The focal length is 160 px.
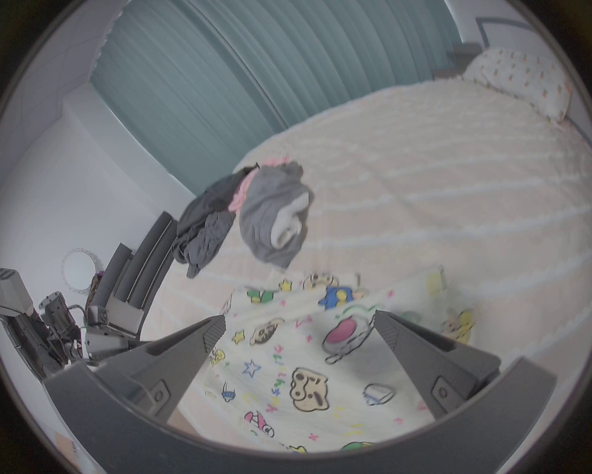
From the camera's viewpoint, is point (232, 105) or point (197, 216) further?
point (232, 105)

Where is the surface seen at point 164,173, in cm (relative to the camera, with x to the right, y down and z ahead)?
(-171.7, -83.8, 163.9)

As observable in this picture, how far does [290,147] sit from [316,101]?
0.78m

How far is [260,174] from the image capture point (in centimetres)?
37.5

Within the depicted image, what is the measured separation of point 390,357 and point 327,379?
5.7 cm

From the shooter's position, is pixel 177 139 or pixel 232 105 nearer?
pixel 232 105

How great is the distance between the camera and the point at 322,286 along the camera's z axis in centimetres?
20.8

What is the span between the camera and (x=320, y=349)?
13.0 centimetres

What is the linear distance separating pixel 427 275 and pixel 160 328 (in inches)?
26.06

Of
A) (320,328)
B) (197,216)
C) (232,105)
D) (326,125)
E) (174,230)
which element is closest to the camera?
(320,328)

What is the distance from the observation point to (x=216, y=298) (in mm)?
317

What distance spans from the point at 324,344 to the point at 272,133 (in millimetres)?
1558

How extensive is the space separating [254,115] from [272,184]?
1288mm

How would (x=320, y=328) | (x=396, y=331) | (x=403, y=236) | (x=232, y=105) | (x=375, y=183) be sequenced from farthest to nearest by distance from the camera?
1. (x=232, y=105)
2. (x=375, y=183)
3. (x=403, y=236)
4. (x=320, y=328)
5. (x=396, y=331)

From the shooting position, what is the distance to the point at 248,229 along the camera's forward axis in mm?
285

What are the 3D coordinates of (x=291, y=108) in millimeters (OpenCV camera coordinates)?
(-33, -1063, 1093)

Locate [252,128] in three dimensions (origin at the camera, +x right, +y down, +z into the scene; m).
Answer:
(-0.401, -0.999, 1.260)

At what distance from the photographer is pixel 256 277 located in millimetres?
294

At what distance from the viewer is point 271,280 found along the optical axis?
272 millimetres

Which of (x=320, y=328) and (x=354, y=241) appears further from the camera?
(x=354, y=241)

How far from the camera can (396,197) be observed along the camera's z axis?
8.99 inches

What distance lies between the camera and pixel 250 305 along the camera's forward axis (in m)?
0.22

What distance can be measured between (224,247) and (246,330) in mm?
292
